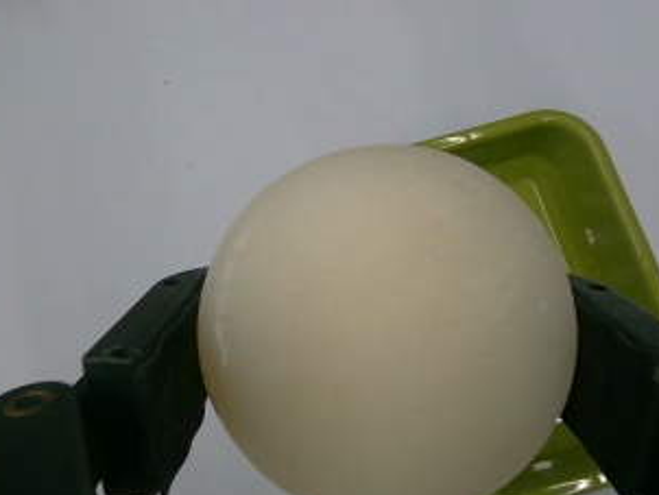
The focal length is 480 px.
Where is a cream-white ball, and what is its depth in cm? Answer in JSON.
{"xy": [389, 323], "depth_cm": 7.2}
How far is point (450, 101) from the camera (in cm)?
21.2
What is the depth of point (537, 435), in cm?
7.8
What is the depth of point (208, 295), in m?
0.080
